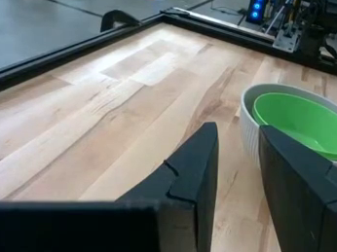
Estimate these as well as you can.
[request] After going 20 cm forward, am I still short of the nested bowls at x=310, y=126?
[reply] Yes
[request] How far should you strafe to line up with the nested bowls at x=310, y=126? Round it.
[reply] Right: 5 in
